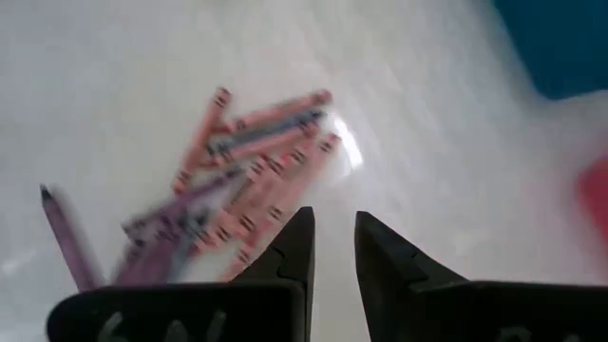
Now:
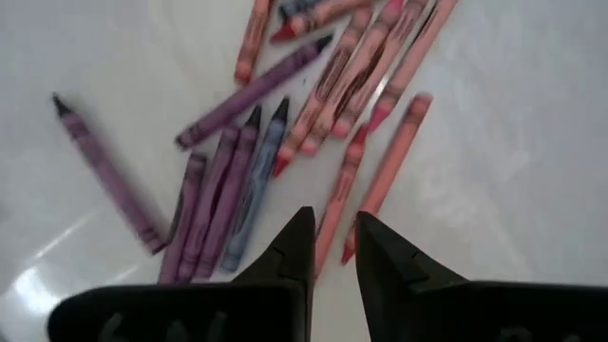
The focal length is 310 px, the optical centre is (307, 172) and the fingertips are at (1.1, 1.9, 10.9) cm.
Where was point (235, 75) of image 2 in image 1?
[172, 188]
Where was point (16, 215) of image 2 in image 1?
out of view
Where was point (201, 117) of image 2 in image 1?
[145, 214]
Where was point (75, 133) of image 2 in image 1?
[48, 212]
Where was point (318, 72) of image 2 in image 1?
[231, 191]
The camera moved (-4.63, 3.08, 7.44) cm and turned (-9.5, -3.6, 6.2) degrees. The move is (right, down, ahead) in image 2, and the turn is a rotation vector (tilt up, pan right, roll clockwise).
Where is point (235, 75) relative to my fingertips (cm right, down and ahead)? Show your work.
Same point in image 1: (172, 188)
Lens distortion: small
Without the rotation = (172, 188) rotated by (9.5, 3.6, -6.2) degrees = (194, 150)
Disparity in y = 150 - 75 = 75 px
Pixels from centre = 150 - 172 = -22 px
Depth = (focal length * move down - pixels from centre * move ahead) / disparity = (310 * 3.08 - (-22) * 7.44) / 75 = (954.8 - (-163.68)) / 75 = 1118.48 / 75 = 14.9 cm
Right of the camera = (x - centre x) * depth / focal length = (235 - 307) * 14.9 / 310 = -3.5 cm
Down from the camera = (y - centre y) * depth / focal length = (75 - 172) * 14.9 / 310 = -4.7 cm
Offset = (right, down, depth) - fingertips = (-3.5, -4.7, 14.9) - (1.1, 1.9, 10.9) = (-4.6, -6.6, 4.0) cm
Between the fingers? no
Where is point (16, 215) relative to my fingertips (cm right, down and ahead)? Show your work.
Same point in image 1: out of view, so can't triangulate
Estimated depth ~ 15.5 cm
Right of the camera ~ -14.7 cm
Down from the camera ~ 2.2 cm
Offset = (right, down, depth) - fingertips = (-14.7, 2.2, 15.5) - (1.1, 1.9, 10.9) = (-15.8, 0.3, 4.6) cm
Between the fingers? no
